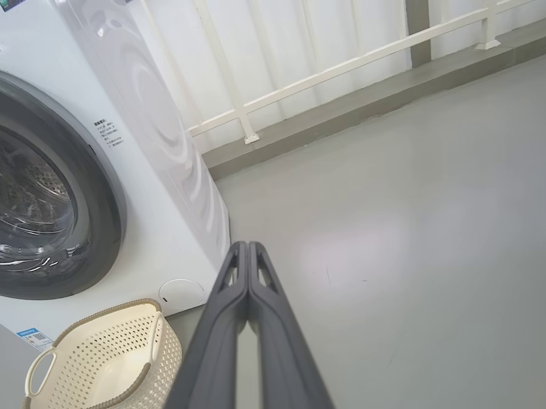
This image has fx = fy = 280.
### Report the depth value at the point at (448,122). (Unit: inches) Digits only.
39.5

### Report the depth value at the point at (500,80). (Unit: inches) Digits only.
44.2

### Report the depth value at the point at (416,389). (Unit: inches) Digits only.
16.5

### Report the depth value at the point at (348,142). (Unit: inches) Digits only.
45.0

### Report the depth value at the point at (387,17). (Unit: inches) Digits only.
45.3

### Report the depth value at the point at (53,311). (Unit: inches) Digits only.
22.8

